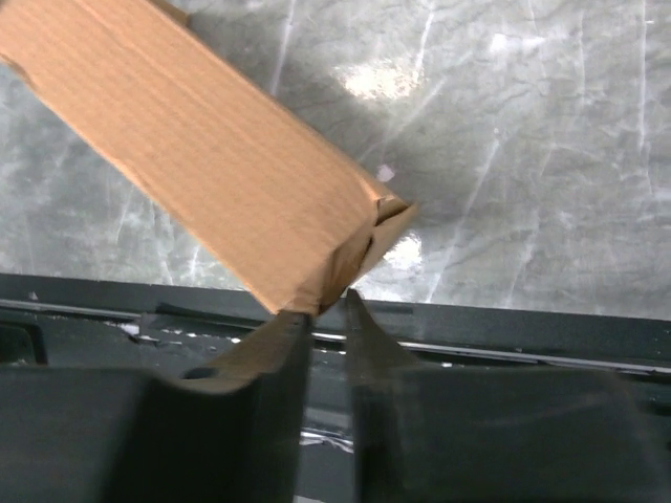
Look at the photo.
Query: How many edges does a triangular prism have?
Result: Nine edges
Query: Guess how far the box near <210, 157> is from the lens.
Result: 6.2 inches
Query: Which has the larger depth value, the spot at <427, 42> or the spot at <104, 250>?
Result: the spot at <104, 250>
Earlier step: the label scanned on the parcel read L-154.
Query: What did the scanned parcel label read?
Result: L-154
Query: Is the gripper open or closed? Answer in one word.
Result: Closed
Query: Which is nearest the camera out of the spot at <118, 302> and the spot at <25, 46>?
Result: the spot at <25, 46>
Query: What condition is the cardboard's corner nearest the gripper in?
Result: It is crumpled and bent.
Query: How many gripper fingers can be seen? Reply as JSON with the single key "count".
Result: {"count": 2}
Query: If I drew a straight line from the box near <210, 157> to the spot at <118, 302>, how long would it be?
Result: 8.9 inches
